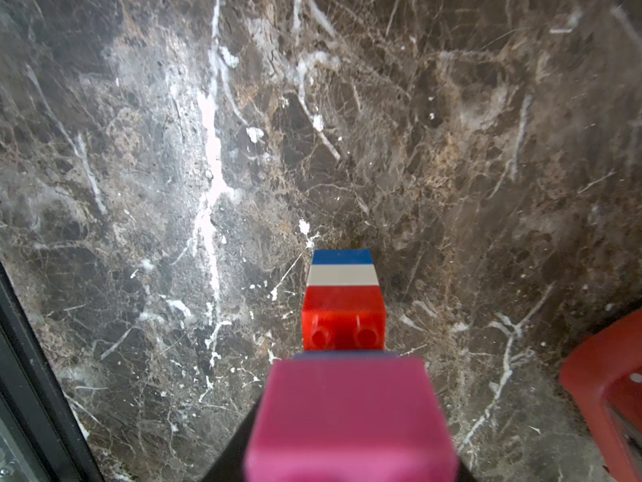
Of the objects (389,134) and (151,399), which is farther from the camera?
(151,399)

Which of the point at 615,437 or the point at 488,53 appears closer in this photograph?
the point at 488,53

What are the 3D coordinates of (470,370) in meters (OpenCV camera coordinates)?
(0.132, 0.106, 0.230)

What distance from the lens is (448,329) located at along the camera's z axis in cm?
21.6

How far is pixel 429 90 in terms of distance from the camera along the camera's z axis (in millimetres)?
157

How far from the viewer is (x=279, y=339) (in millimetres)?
224

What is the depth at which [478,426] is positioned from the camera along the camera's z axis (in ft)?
0.836

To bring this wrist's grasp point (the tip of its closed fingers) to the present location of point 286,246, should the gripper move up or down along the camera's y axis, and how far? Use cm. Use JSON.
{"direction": "up", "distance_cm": 4.7}

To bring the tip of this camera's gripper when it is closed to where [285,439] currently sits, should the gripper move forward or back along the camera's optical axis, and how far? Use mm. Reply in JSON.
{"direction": "back", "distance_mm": 44}

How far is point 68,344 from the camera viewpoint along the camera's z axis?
0.233 meters

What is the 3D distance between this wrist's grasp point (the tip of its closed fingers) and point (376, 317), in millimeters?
28

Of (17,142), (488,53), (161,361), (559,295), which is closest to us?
(488,53)

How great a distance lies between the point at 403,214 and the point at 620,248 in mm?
167

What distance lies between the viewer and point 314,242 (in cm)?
19.3

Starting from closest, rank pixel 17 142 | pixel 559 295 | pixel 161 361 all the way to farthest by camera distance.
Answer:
1. pixel 17 142
2. pixel 559 295
3. pixel 161 361

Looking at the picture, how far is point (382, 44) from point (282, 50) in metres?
0.057

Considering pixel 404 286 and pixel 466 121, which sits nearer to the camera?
pixel 466 121

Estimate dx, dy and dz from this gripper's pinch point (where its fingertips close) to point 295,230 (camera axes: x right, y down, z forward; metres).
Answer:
(-0.024, -0.057, 0.095)

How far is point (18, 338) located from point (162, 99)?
21.7cm

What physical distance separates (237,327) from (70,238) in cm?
12.9

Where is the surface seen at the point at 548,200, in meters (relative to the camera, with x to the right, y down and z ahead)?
(0.158, -0.026, 0.177)

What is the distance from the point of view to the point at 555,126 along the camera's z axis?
16.0cm

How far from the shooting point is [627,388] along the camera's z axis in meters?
0.172

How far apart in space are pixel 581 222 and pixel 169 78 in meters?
0.285

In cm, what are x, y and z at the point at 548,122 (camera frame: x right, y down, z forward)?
(14.3, -6.9, 16.0)

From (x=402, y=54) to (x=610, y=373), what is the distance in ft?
0.814

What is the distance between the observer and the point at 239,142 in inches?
6.77
